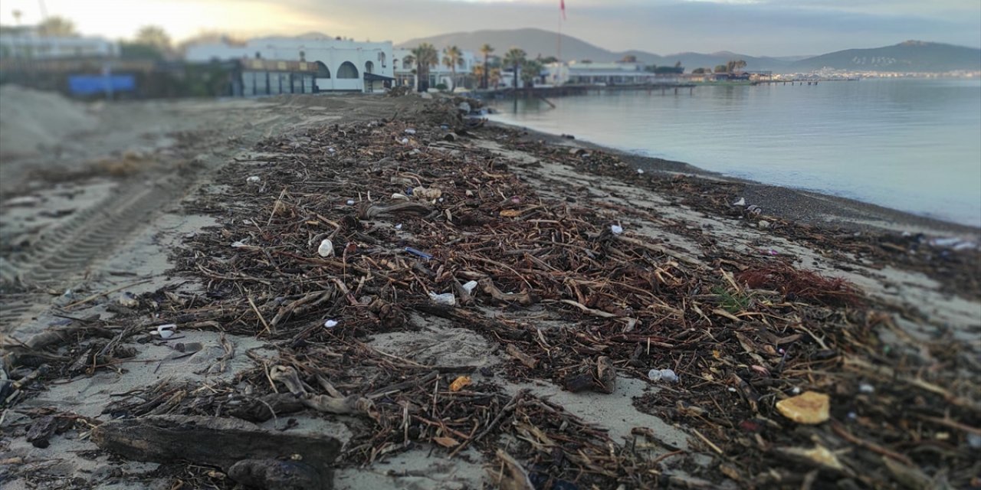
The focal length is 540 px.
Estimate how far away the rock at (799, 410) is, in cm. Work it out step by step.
Opposite edges: (775, 405), (830, 405)
Real size ≈ 17.3 cm
Size in pixels = 830 - 775 = 55 px
Depth = focal length * real size / size in pixels = 540 * 17.3 / 55 = 169.9 cm
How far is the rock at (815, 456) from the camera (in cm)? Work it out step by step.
Opposite edges: (778, 449), (844, 466)
Real size ≈ 18.8 cm
Size in pixels = sqrt((844 - 778)^2 + (466 - 449)^2) = 68 px
Depth = focal length * real size / size in pixels = 540 * 18.8 / 68 = 149.3 cm
